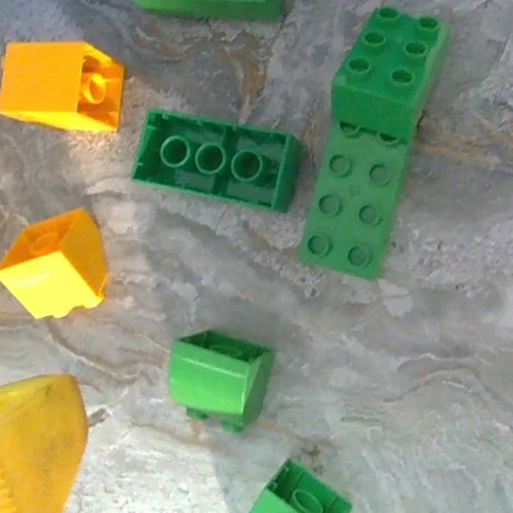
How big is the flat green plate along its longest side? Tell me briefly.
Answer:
About 0.054 m, I think.
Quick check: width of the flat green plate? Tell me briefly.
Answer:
Looks like 0.032 m.
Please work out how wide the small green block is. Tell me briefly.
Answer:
Around 0.041 m across.
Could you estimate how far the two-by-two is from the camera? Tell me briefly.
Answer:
I'd estimate 0.207 m.
